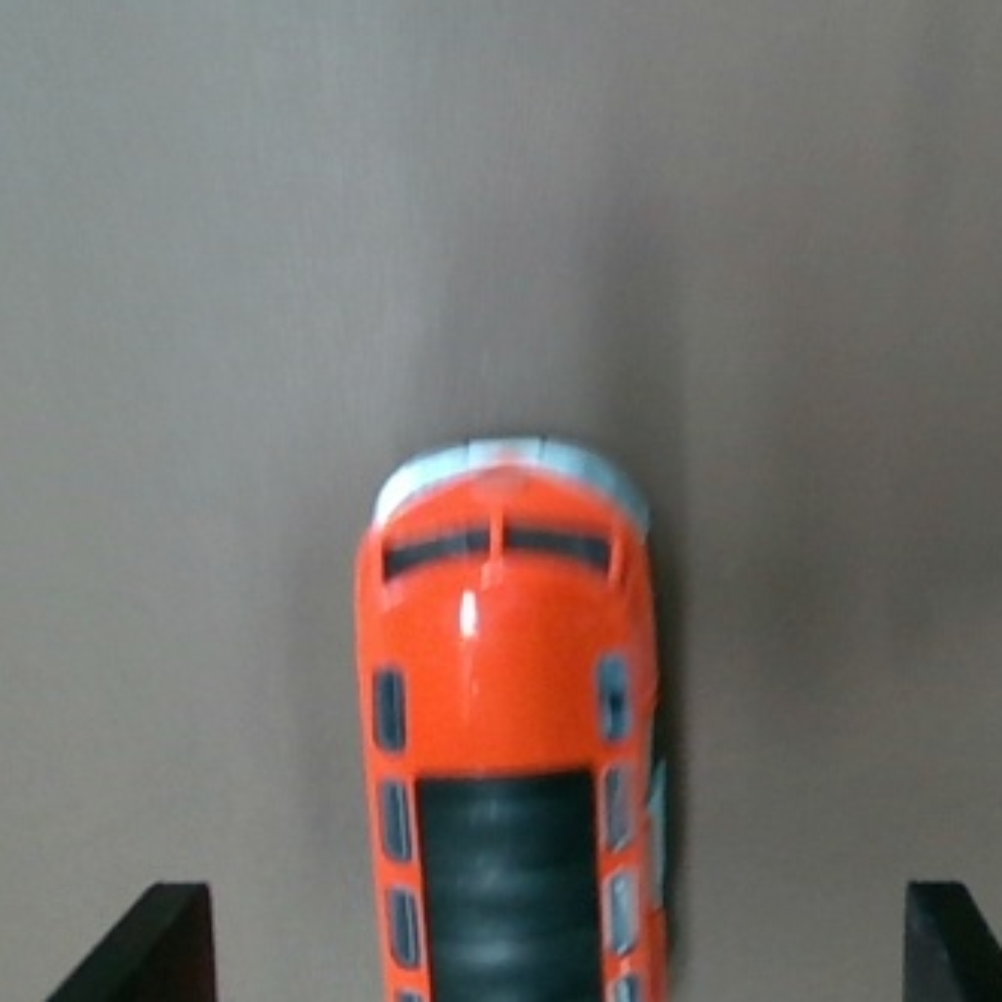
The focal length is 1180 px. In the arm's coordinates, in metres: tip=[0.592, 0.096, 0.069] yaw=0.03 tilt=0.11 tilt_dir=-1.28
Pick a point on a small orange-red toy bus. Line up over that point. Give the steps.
Small orange-red toy bus: pixel (513, 812)
Where the gripper would land: (568, 800)
Error right in the picture: about -0.009 m
Error up in the picture: about -0.002 m
Picture right, in the arm's axes = (cos(yaw), sin(yaw)) = (cos(0.03), sin(0.03)) = (1.000, 0.030)
Picture up, in the arm's axes = (-sin(yaw), cos(yaw)) = (-0.030, 1.000)
Move = error right * picture right + error up * picture up = -0.009 * (1.000, 0.030) + (-0.002) * (-0.030, 1.000) = (-0.009, -0.002) m
New position = tip + move = (0.592, 0.096) + (-0.009, -0.002) = (0.583, 0.094) m
Distance to move = sqrt((-0.009)^2 + (-0.002)^2) = 0.009 m
Lined up before the move (within 0.02 m)? 0.009 < 0.02, so yes
